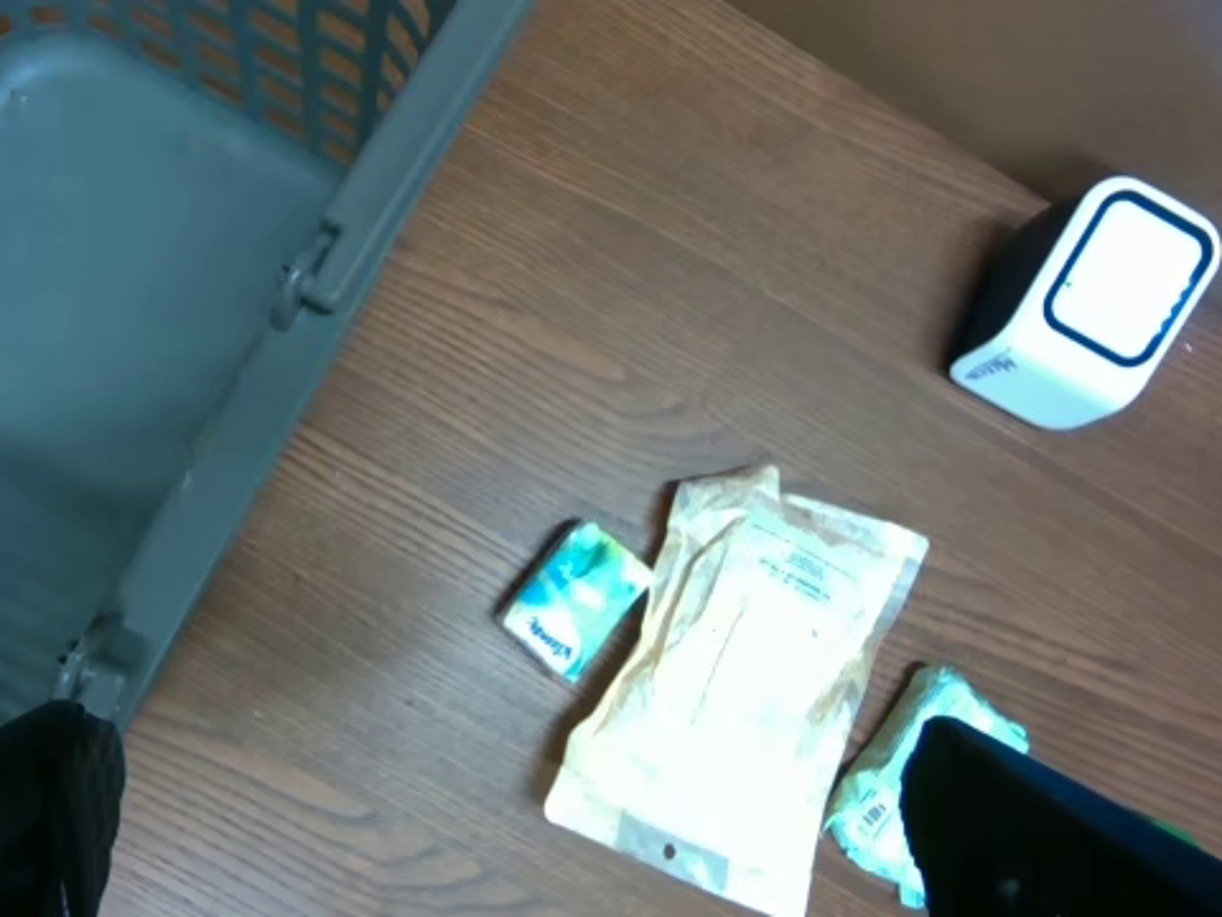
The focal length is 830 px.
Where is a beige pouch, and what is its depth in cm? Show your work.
Position in the image: (706, 750)
Edges: (643, 636), (848, 726)
Apparent size = sqrt((848 - 643)**2 + (726 - 636)**2) = 224 px
Physical size ~ 12.4 cm
Distance = focal length * physical size / apparent size = 830 * 12.4 / 224 = 45.9 cm
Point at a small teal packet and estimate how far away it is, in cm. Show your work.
Position in the image: (586, 584)
Edges: (534, 653), (617, 543)
Apparent size = sqrt((617 - 534)**2 + (653 - 543)**2) = 138 px
Physical size ~ 7.3 cm
Distance = focal length * physical size / apparent size = 830 * 7.3 / 138 = 43.9 cm
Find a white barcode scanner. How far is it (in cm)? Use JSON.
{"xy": [1106, 266], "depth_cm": 45.8}
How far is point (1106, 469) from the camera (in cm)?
52.9
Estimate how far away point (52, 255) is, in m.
0.422
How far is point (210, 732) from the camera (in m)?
0.432
